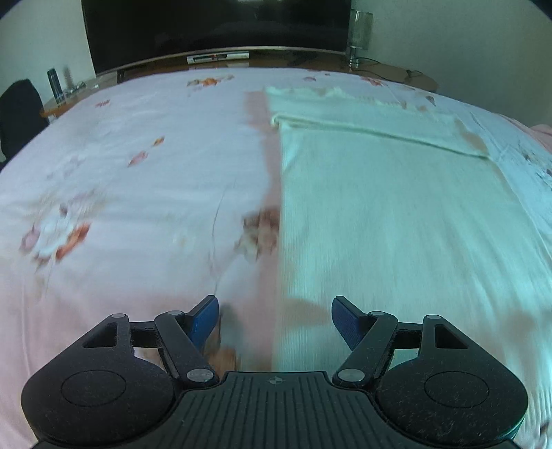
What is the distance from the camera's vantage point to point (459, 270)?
0.185 m

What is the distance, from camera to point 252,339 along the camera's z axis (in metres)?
0.156

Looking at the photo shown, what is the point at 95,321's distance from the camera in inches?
5.99

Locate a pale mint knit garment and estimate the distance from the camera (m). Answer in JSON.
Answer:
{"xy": [390, 207], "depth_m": 0.230}

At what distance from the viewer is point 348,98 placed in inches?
16.00

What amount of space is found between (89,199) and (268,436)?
0.295 metres

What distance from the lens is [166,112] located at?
367mm

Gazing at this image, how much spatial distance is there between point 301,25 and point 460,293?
1.056m

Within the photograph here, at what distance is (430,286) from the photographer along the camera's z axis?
0.577ft

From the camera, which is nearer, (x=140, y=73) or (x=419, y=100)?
(x=419, y=100)

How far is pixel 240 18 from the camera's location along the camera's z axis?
0.733m

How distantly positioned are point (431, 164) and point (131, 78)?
4.056 feet

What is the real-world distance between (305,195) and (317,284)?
0.092 meters

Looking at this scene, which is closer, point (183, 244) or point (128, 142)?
point (183, 244)

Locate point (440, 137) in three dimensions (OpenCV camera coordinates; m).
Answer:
(0.275, -0.171, 0.344)

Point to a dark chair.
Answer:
(19, 114)

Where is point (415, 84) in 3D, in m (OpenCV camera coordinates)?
(0.599, -0.665, 0.843)

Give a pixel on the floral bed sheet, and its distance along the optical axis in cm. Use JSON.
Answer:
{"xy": [138, 193], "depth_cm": 23.8}

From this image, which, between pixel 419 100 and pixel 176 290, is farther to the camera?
pixel 419 100

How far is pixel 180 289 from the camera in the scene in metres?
0.176
